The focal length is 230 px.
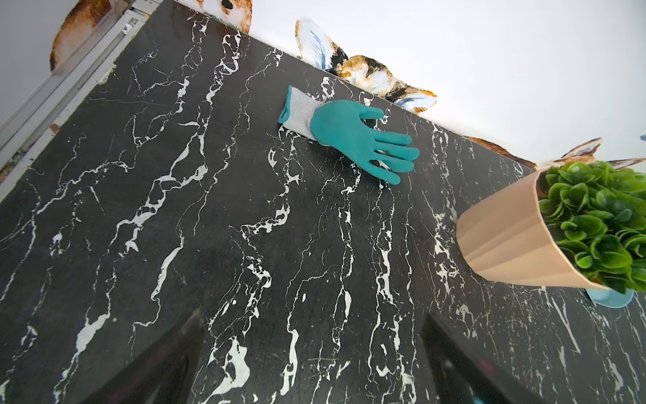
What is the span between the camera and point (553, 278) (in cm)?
25.5

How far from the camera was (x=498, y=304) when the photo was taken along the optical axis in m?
0.342

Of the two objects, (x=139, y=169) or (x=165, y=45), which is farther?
(x=165, y=45)

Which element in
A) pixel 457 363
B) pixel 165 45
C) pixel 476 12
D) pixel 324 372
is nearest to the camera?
pixel 457 363

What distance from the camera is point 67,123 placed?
9.39 inches

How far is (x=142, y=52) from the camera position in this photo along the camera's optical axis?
0.297 meters

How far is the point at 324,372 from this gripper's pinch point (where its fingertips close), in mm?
184

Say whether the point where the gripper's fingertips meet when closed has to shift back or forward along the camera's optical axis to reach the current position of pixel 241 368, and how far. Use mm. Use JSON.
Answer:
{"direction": "forward", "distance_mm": 118}

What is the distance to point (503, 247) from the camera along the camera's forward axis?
28.3 cm

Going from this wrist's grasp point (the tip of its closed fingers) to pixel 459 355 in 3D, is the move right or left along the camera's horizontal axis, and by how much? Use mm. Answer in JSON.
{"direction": "right", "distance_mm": 46}

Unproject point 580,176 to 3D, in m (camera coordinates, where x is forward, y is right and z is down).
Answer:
(0.262, 0.309, -0.024)

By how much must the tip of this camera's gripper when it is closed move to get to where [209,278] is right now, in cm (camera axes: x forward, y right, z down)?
(13.6, -10.9, 2.7)

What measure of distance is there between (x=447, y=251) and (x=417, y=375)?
0.164 m

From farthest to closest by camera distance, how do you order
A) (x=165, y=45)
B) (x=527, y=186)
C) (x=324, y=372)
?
(x=165, y=45) > (x=527, y=186) > (x=324, y=372)

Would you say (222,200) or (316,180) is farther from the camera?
(316,180)

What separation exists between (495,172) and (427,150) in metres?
0.170

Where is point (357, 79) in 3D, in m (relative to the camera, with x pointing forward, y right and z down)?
(0.438, 0.080, -0.214)

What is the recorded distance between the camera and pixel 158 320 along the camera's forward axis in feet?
0.677

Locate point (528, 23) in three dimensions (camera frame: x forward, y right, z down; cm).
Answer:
(33.2, 31.4, -24.1)

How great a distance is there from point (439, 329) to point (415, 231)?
0.899ft

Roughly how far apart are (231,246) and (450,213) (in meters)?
0.343

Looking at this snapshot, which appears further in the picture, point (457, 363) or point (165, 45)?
point (165, 45)

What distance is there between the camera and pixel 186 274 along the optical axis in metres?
0.226

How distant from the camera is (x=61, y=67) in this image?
0.298 metres

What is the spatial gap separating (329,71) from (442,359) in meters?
0.450

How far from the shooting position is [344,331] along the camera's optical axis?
0.255 meters
